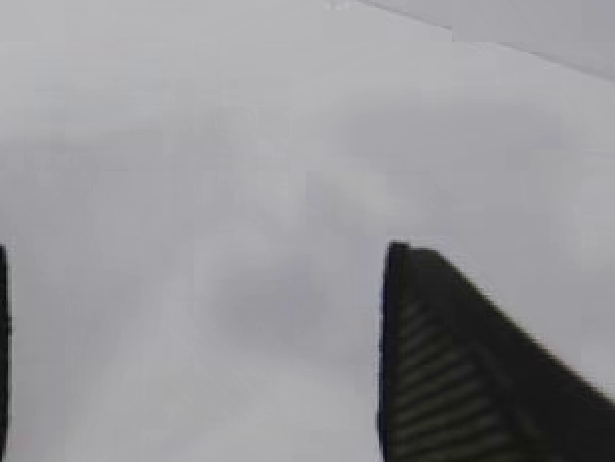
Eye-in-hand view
How far from point [345, 345] is point [81, 168] (millimeters)? Answer: 150mm
Which is closer to where the photo was taken from, point [488, 182] or point [307, 424]? Answer: Point [307, 424]
Range to point [119, 257] (millimeters)? Answer: 432mm
Has point [547, 269] got more than 320mm of space between it and the camera? (Y/N) Answer: Y
